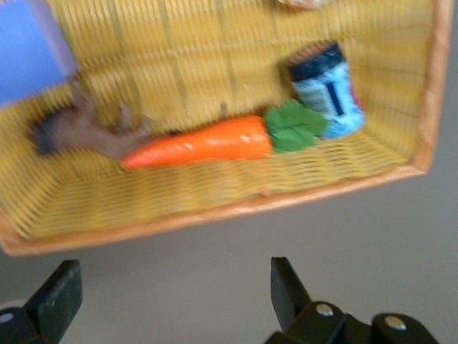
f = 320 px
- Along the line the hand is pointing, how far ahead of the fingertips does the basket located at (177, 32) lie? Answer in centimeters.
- Around 14.2 centimeters forward.
